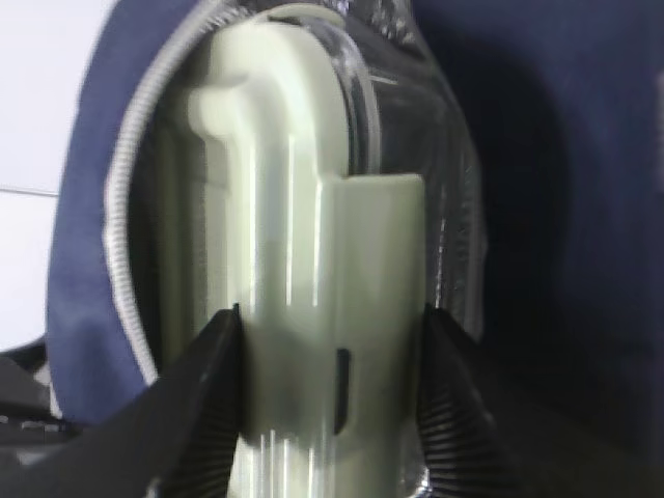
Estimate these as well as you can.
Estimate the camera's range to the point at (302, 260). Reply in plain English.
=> It's roughly 9.3 cm from the lens.
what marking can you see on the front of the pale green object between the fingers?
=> there's a short, dark vertical mark or slot on it.
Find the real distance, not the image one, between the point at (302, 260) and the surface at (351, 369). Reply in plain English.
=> 2.2 cm or so.
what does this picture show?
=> it's a close-up of dark gripper fingers around a pale green object, with an opening in dark blue fabric behind it.
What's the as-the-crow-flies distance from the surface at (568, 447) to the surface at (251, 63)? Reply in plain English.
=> I'd say 8.5 cm.
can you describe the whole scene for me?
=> a pale green, smooth object is held between two dark gripper fingers, with more pale green parts right behind it. around it there's some clear, shiny plastic-like material and dark blue fabric with a light edge. a bit of white surface shows in the upper left corner.
